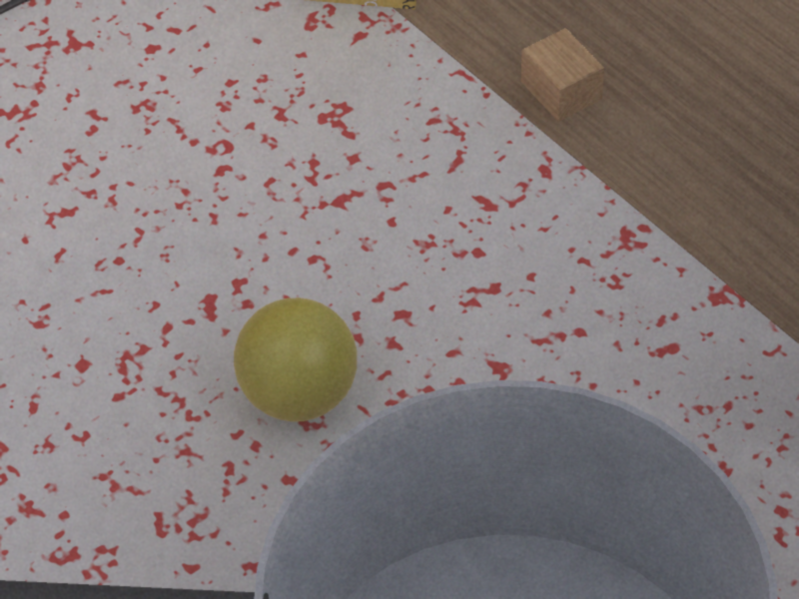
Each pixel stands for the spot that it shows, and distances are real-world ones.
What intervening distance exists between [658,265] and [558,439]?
0.602 ft

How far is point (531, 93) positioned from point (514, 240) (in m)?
0.097

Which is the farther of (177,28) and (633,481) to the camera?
(177,28)

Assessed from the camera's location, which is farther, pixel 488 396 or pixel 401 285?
pixel 401 285

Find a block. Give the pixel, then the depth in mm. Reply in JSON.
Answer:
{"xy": [562, 74], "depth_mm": 1160}

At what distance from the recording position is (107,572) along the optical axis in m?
1.022

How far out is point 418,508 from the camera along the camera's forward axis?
99.4 cm

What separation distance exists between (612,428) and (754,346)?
6.63 inches

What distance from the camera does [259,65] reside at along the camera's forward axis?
1.204 metres

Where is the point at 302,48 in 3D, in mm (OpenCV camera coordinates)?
(-51, -132, 1211)

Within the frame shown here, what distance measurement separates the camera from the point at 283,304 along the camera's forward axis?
1.042 metres

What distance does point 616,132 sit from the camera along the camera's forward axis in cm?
117.0

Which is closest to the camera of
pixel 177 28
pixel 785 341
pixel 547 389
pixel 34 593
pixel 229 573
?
pixel 34 593

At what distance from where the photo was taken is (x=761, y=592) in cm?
89.4

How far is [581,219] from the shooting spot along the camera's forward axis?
3.731 ft

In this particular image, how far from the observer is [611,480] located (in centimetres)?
97.2

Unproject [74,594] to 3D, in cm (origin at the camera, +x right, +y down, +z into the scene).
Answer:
(-12.3, 11.1, 86.9)

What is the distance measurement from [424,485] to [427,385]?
104 mm
